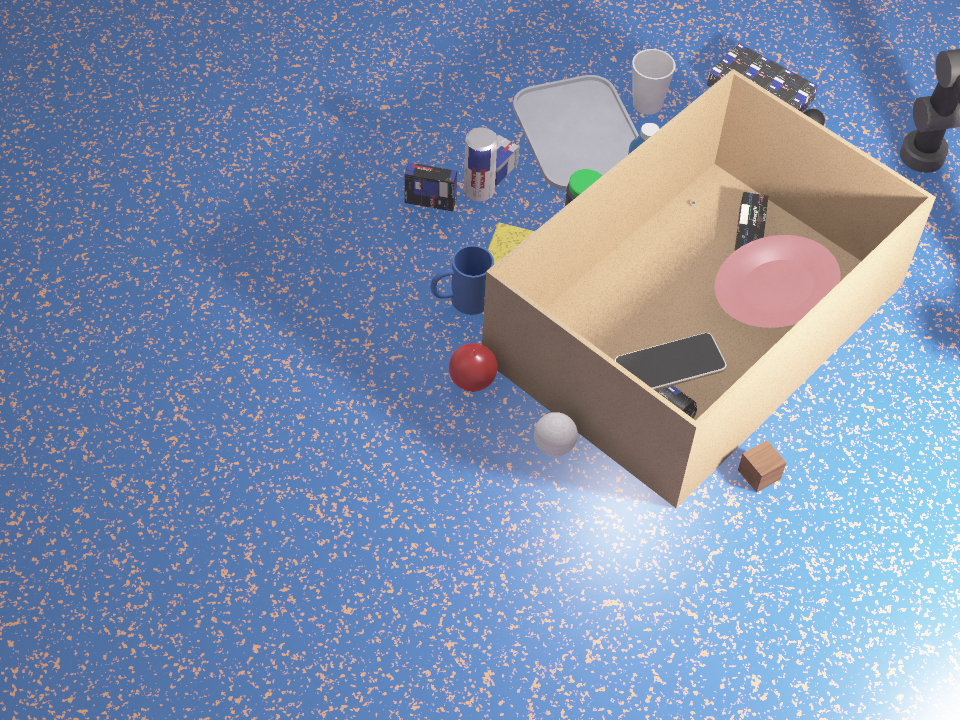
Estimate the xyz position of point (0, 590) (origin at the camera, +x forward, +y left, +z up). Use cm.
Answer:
(237.9, 68.7, -33.0)

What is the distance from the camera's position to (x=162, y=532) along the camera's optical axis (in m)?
2.44

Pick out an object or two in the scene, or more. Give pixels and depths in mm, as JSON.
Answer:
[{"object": "ball", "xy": [555, 434], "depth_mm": 2494}, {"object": "block", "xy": [762, 466], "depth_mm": 2490}]

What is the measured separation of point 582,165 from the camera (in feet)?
9.50

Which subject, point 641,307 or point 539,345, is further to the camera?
point 641,307

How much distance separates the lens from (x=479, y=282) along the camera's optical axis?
263.3cm

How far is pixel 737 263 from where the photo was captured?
2718mm

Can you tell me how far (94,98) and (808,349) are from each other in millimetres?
1336

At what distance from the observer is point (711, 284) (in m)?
2.75

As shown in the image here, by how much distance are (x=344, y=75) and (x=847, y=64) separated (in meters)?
0.93

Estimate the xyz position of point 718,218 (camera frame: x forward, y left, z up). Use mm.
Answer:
(2834, -407, 241)

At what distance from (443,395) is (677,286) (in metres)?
0.45

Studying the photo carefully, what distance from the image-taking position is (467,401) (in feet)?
8.52

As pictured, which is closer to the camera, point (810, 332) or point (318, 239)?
point (810, 332)

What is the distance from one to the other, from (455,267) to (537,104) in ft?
1.60

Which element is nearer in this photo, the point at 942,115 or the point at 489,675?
the point at 489,675

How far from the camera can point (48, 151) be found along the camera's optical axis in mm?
2876

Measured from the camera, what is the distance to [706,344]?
2.58 metres
